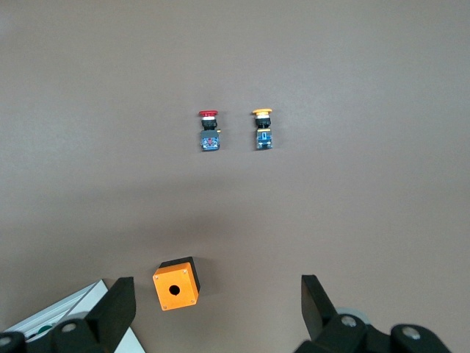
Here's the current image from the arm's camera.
[INFO] fingertips → the orange box near 175,279: 44.4 cm
[INFO] fingertips to the red-capped button near 206,113 along approach axis: 40.7 cm
[INFO] lateral correction for the red-capped button near 206,113: Left
[INFO] Camera frame vertical offset sign from the gripper's centerline for the red-capped button near 206,113: Up
